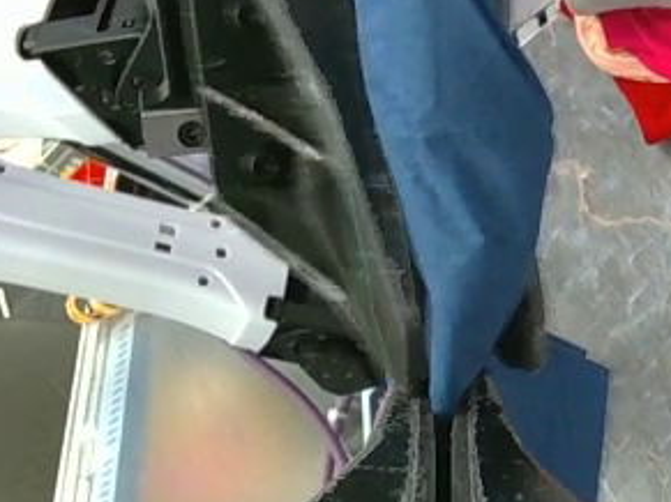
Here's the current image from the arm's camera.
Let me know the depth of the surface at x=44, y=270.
474mm
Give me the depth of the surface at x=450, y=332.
119mm
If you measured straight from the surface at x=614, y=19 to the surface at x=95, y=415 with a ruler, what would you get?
686mm
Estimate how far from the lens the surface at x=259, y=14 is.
172mm
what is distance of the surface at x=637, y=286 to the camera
501mm
